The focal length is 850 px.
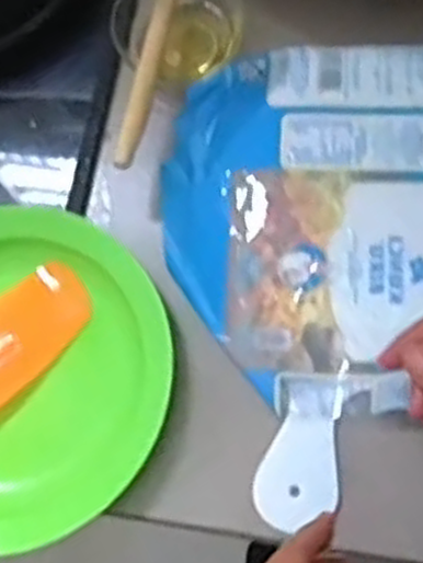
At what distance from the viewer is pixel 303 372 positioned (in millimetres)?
548

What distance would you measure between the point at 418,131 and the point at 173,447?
0.265 metres

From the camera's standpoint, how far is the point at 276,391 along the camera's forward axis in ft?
1.786

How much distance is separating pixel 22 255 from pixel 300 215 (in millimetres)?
183

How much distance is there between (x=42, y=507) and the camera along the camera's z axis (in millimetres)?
538

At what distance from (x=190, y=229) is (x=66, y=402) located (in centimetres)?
13.5

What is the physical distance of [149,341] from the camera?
1.829 feet

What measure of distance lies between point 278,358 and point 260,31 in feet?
0.763

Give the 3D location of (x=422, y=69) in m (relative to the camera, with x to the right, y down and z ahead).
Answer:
(0.149, -0.149, 0.580)

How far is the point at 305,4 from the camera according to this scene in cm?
58.8

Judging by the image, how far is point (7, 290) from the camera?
56.9 cm

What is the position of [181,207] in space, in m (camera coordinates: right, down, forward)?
(-0.020, -0.050, 0.574)

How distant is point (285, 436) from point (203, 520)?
0.229ft

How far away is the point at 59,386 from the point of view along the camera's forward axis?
56.5cm

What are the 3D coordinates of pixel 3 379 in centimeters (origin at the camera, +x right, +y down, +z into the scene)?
(-12.9, 6.0, 56.2)

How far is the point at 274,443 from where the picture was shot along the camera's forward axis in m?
0.542

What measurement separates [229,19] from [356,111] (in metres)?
0.113

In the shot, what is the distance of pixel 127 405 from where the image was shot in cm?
55.6
